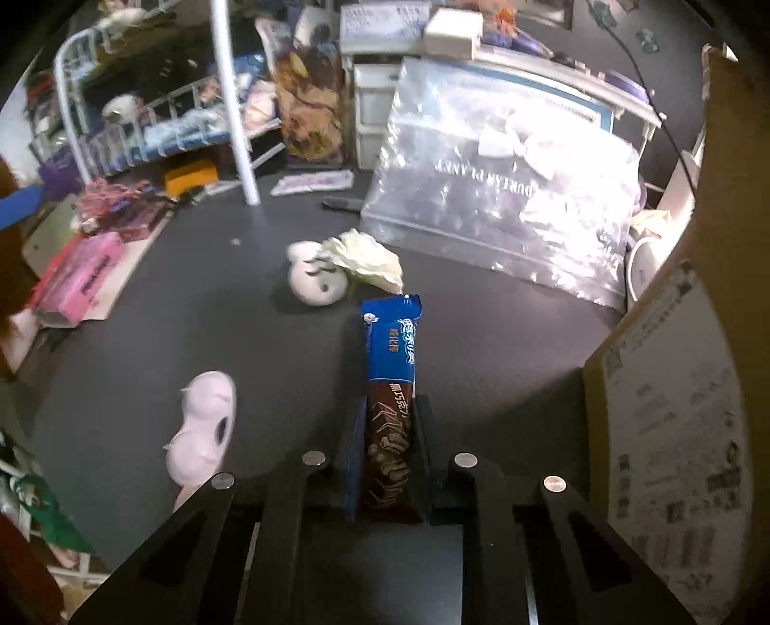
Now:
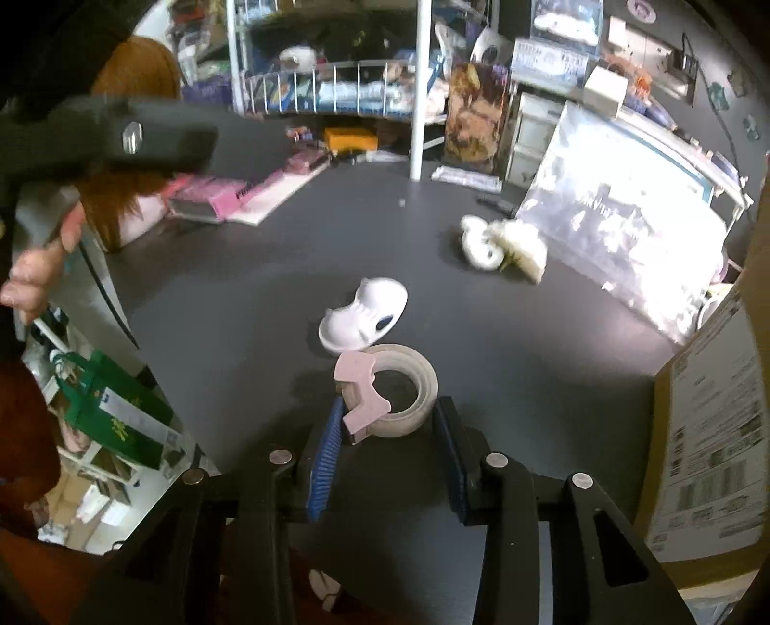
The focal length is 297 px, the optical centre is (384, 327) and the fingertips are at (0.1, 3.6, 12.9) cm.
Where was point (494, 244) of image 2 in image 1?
[328, 272]
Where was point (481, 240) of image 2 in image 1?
[309, 274]
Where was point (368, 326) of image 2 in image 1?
[208, 445]
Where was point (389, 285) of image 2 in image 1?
[210, 383]
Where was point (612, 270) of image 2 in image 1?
[501, 243]
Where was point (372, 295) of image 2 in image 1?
[196, 404]
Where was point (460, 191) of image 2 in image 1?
[305, 201]
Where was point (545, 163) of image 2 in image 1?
[388, 139]
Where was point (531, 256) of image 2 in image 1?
[378, 271]
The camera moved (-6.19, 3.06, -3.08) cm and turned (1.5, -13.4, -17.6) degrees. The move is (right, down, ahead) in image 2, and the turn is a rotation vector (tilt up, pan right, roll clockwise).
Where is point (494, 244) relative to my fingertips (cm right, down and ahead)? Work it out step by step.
Match in image 1: (328, 272)
Lens distortion: too large to triangulate
Depth ≈ 20.0 cm
Right of the camera ≈ 8.0 cm
Down from the camera ≈ -6.1 cm
From the fingertips = (right, down, depth) - fingertips = (8.0, -6.1, 20.0) - (0.1, 3.6, 12.9) = (7.9, -9.7, 7.1) cm
Between the fingers? no
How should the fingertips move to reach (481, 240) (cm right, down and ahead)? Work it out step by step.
Match in image 1: (309, 274)
Lens distortion: too large to triangulate
Depth ≈ 20.1 cm
Right of the camera ≈ 7.1 cm
Down from the camera ≈ -6.3 cm
From the fingertips = (right, down, depth) - fingertips = (7.1, -6.3, 20.1) - (0.1, 3.6, 12.9) = (7.0, -9.9, 7.2) cm
Between the fingers? no
